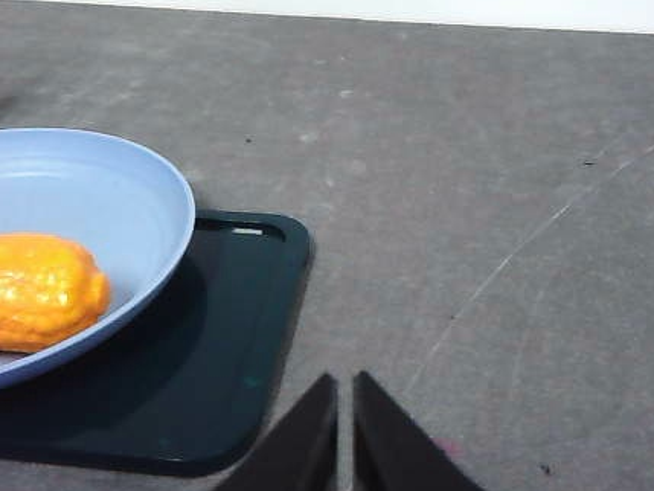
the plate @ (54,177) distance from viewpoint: 38.6 centimeters
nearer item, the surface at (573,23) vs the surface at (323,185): the surface at (323,185)
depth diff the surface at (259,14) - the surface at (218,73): 12.6 centimeters
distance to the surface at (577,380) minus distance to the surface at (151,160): -8.3 centimeters
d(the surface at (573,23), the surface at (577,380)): 47.0 centimeters
